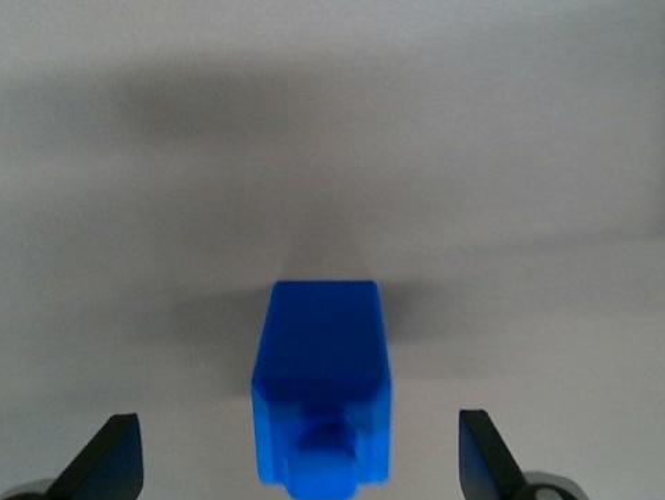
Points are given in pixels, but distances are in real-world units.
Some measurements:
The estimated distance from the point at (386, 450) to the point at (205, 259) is 11.0 centimeters.
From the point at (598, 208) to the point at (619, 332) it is 6.4 centimeters.
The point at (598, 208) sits 22.3 centimeters from the camera.
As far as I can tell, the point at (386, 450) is 17.9 centimeters from the camera.
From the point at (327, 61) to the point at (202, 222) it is 8.4 centimeters.
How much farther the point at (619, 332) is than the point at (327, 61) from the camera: 4.6 centimeters.
